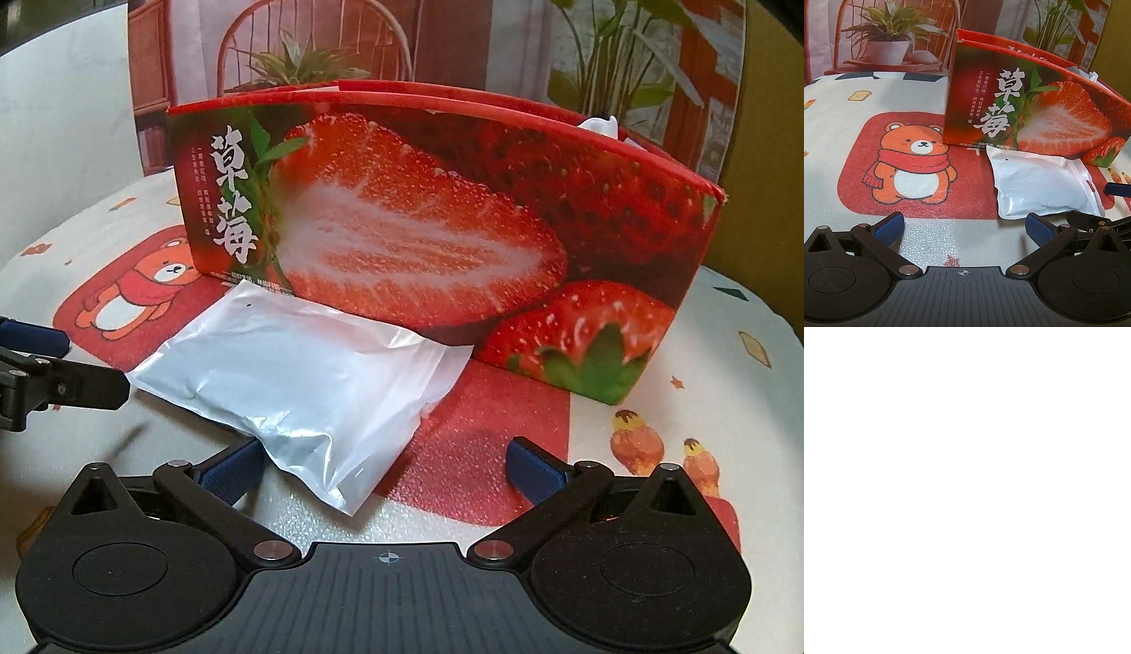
### How far away does the box at pixel <451, 227> sit from the point where this was shot, in centimetres? Reply in plain English.
Approximately 16.0cm.

### Where along the depth axis is the point at <277, 293>, counting from the camera, in centimetres? Reply in plain English.
Approximately 23.1cm.

### Check whether the distance from the camera to the point at <223, 474> exceeds 20cm.
no

### Give the depth of the point at <516, 141> relative to the camera. (in centimetres) Reply in plain English.
12.4cm from the camera.

### How much distance separates the camera from the point at <411, 629>, in centimetres? Reply in plain English.
The camera is 4.1cm from the point at <411, 629>.

### Checking: how far is the box at pixel <451, 227> from the point at <372, 199>, in centimetres? Reply in plain English.
That's roughly 4.0cm.

